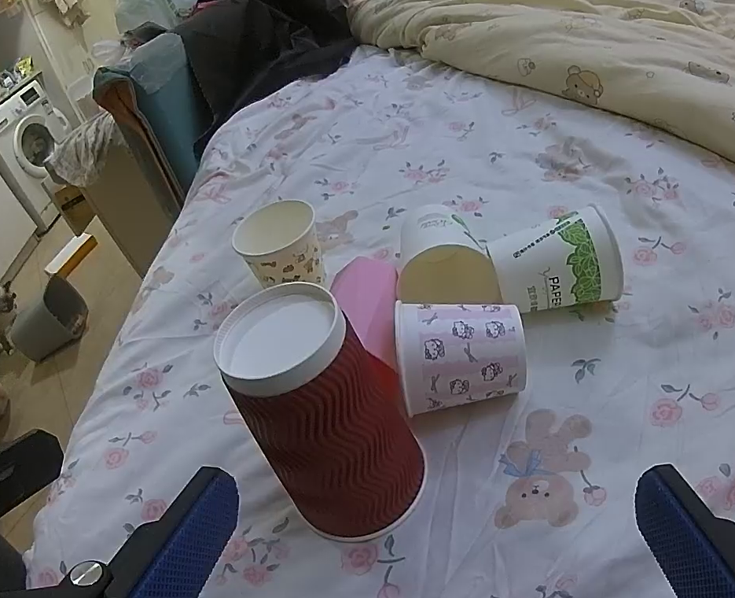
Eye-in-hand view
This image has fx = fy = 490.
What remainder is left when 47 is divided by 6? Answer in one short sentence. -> Dividing 47 by 6 leaves a remainder of 5.
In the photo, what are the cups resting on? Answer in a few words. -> A floral bed sheet
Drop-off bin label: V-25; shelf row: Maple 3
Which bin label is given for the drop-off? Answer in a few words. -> V-25
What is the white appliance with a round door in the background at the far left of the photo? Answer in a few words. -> A washing machine
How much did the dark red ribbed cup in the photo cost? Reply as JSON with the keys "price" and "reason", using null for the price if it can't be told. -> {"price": null, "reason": "The photo does not show what the cup cost."}
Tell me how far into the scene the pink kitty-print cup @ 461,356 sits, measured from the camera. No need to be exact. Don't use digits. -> twenty-six centimetres
